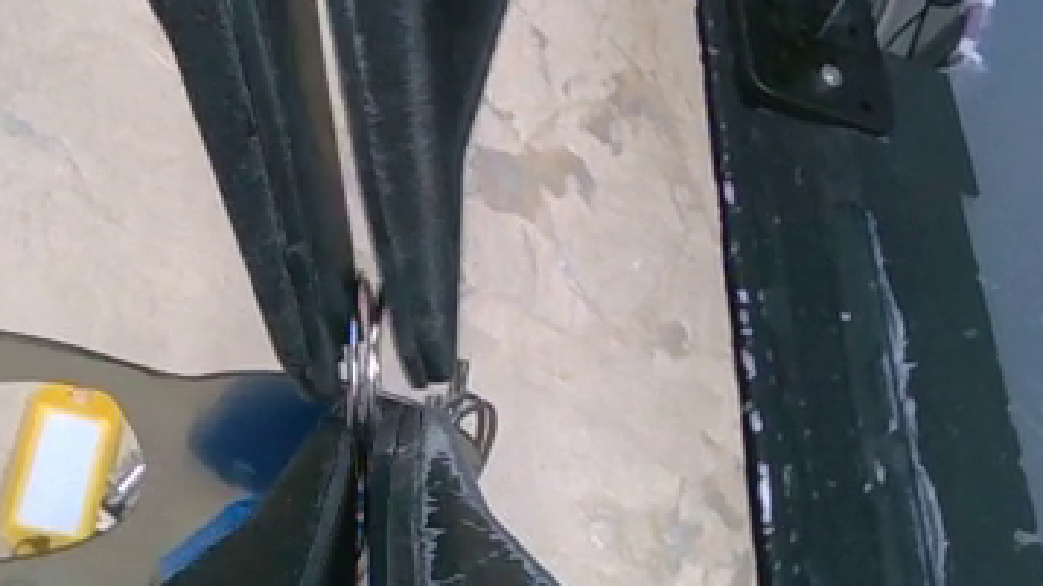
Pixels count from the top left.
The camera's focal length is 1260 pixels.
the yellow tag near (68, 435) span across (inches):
0.9
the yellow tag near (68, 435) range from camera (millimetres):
305
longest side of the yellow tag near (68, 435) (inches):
1.6
